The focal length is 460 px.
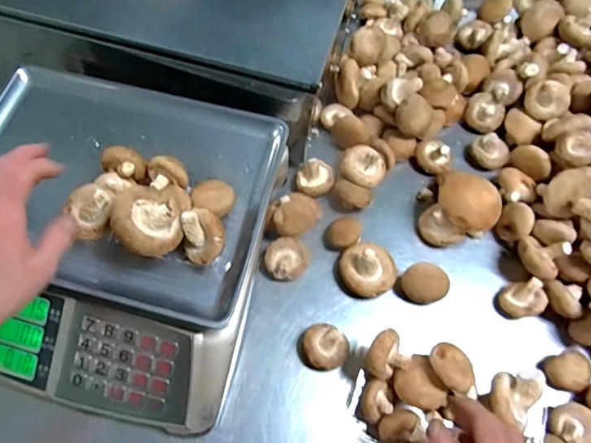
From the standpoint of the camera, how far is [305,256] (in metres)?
0.545

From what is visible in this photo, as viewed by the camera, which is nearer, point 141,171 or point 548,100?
point 141,171

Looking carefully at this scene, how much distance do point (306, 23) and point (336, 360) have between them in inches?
14.82

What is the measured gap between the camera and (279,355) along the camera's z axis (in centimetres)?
52.3

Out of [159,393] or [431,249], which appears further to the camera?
[431,249]

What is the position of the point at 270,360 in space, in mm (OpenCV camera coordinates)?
(-29, 155, 522)

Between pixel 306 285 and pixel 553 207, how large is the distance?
0.982ft

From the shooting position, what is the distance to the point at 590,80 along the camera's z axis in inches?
26.01

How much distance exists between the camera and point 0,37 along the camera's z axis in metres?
0.622

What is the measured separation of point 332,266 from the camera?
569mm

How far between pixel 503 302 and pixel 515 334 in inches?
1.74

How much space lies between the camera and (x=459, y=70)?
65.3 centimetres

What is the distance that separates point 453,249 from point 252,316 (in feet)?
0.873

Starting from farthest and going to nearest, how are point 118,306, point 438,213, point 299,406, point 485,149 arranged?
point 485,149
point 438,213
point 299,406
point 118,306

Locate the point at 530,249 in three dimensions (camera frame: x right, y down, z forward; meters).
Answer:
(0.263, 0.031, 0.549)

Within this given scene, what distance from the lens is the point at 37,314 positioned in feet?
1.493

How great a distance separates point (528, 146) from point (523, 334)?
0.780 ft

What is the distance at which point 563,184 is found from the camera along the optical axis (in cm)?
55.6

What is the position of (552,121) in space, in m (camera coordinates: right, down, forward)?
(0.328, -0.129, 0.622)

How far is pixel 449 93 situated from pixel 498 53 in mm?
142

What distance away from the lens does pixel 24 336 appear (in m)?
0.456

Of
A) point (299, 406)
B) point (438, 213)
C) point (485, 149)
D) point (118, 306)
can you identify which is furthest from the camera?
point (485, 149)

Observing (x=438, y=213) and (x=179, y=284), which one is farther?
(x=438, y=213)
